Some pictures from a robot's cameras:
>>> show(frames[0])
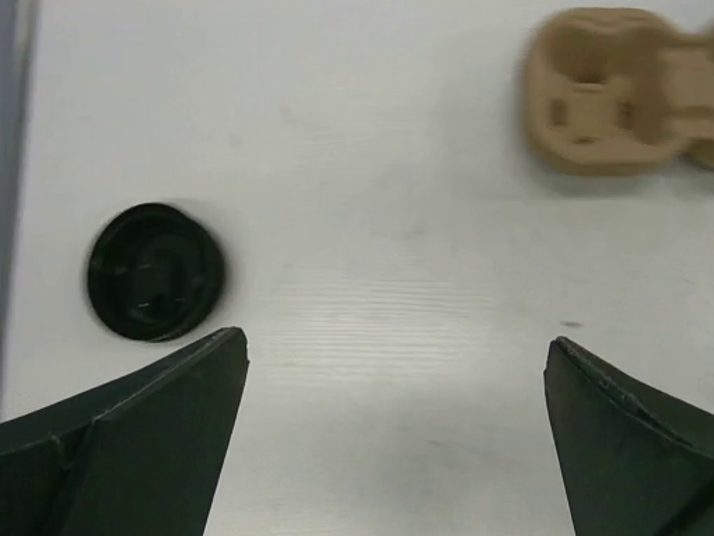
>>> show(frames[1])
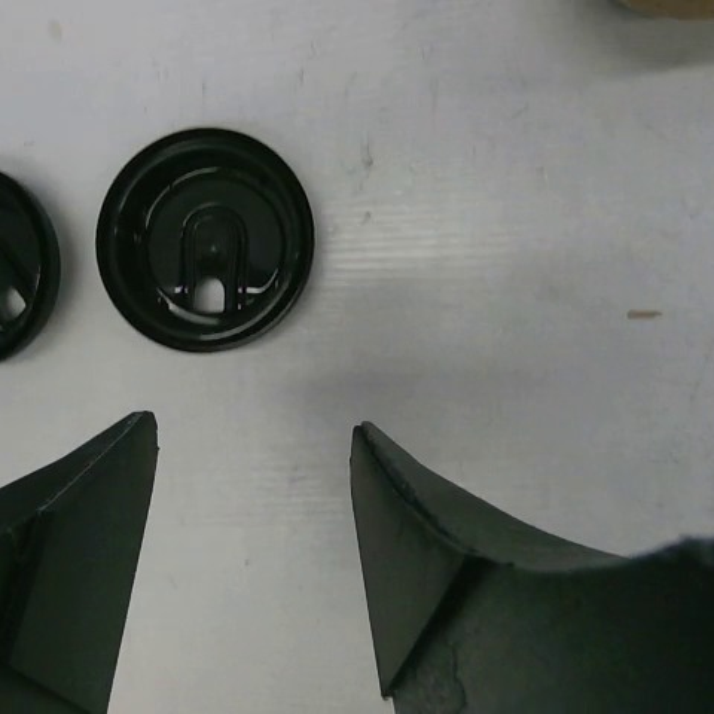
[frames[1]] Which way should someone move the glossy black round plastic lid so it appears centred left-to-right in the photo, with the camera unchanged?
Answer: right
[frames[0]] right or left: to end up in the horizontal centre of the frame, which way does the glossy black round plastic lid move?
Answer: right
